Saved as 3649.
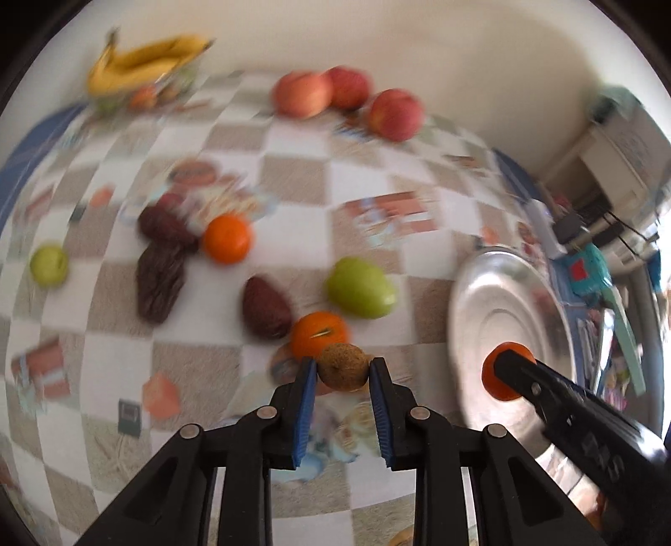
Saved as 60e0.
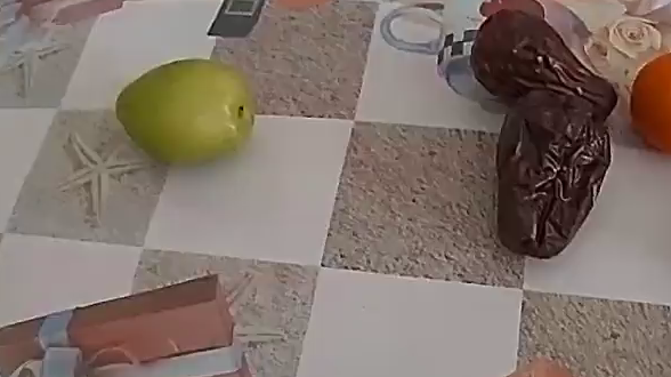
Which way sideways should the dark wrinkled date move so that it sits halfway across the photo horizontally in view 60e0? Left
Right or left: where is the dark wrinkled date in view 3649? Left
